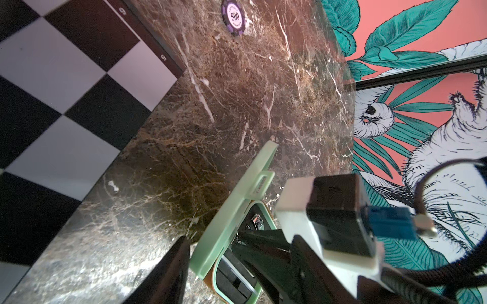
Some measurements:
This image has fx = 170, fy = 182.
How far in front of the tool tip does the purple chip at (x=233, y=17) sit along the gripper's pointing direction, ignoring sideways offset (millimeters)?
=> 198 millimeters
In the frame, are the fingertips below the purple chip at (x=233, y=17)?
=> yes
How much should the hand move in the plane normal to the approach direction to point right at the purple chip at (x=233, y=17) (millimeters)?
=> left by 6 millimeters, then up by 128 millimeters
